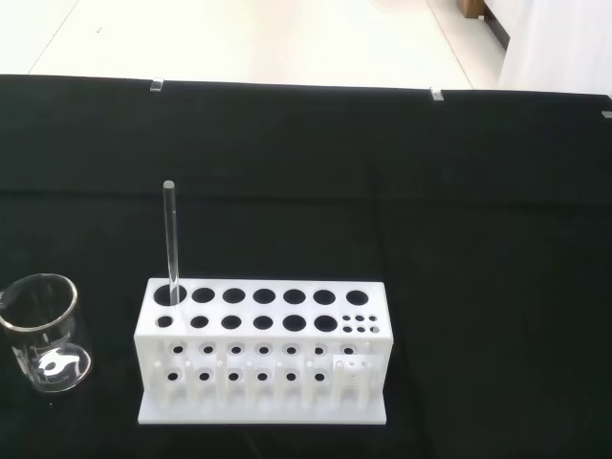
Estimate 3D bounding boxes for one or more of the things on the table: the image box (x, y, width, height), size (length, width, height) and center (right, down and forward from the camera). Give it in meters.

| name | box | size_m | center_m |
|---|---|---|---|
| white test tube rack | [135, 278, 258, 146] | [0.225, 0.099, 0.088] | [-0.038, 0.116, 0.554] |

